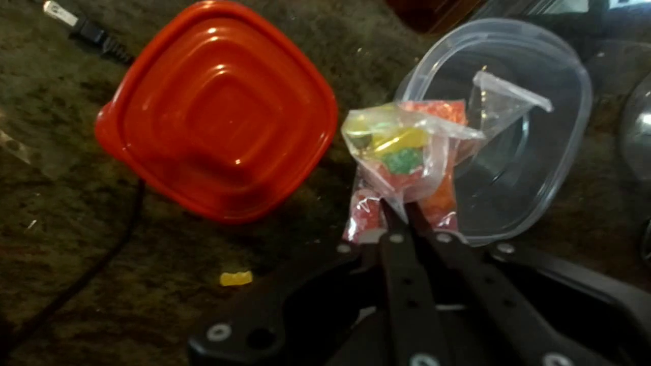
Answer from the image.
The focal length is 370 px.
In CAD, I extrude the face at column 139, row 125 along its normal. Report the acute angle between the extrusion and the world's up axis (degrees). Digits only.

7

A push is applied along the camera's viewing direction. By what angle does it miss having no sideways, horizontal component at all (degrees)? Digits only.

26

